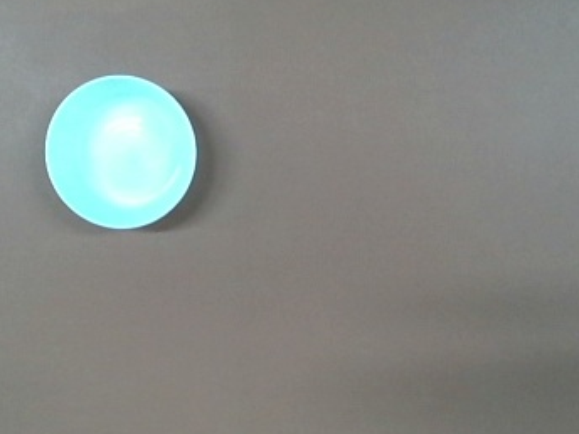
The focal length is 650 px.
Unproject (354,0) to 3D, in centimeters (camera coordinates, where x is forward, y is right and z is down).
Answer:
(53.7, 5.2, -17.6)

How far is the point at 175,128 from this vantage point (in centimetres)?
52.4

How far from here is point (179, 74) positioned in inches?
21.08

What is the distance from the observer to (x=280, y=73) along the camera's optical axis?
0.539 m

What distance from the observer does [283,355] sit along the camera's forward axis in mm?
559

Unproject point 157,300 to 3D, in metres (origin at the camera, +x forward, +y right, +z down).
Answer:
(0.550, -0.114, 0.071)

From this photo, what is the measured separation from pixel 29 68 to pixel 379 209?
1.035 ft

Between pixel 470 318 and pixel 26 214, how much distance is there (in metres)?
0.388

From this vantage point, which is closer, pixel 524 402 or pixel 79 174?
pixel 79 174

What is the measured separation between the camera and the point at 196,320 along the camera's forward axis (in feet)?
1.815

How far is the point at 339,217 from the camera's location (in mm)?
551

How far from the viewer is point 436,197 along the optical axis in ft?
1.815

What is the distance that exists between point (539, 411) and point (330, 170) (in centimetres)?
27.4

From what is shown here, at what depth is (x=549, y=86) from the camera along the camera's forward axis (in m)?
0.550

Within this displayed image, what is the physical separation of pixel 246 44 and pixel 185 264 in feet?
0.624

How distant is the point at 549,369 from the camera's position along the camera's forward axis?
22.43 inches

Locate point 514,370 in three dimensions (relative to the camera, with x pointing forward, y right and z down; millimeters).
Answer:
(569, 190, 131)

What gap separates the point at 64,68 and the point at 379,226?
0.294 meters

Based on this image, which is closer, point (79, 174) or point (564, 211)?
point (79, 174)

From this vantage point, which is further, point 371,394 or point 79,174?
point 371,394

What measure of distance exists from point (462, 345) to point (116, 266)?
11.85 inches
